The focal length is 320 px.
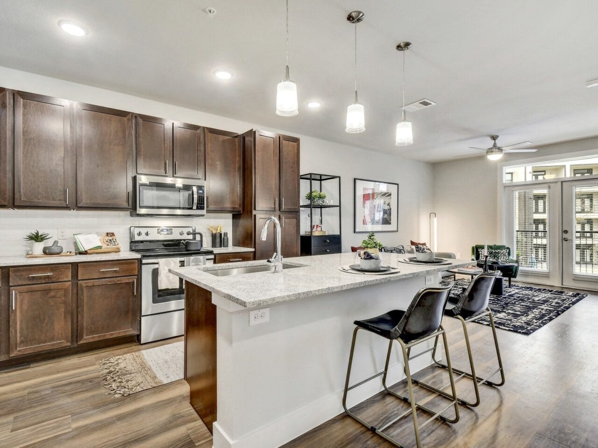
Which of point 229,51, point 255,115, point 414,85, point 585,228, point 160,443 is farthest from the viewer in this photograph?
point 585,228

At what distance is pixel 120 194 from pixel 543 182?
749 centimetres

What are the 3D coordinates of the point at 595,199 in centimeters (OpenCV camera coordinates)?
(539, -45, 592)

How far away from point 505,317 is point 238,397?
402 centimetres

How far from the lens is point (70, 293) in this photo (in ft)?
9.41

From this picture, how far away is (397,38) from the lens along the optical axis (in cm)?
263

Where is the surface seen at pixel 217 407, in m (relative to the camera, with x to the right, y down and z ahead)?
(-0.45, 1.02, 1.75)

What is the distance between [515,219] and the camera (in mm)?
6845

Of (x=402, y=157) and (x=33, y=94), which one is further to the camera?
(x=402, y=157)

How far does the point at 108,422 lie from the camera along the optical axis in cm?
197

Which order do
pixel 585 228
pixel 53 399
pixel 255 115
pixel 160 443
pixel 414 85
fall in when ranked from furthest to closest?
pixel 585 228 → pixel 255 115 → pixel 414 85 → pixel 53 399 → pixel 160 443

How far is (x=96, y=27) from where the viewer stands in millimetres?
2413

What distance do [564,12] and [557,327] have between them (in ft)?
11.0

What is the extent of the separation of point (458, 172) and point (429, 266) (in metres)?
6.23

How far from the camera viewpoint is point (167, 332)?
11.2 feet

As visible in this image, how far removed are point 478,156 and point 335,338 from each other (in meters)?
6.78

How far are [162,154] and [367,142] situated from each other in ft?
12.4

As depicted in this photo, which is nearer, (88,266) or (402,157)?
(88,266)

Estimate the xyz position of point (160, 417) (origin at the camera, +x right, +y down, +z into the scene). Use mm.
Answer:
(-889, 1247, 2018)

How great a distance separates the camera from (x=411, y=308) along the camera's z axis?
5.69 feet

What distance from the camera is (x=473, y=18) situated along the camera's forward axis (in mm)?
2376

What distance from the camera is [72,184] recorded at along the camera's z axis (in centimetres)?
311

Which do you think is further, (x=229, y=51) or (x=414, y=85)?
(x=414, y=85)
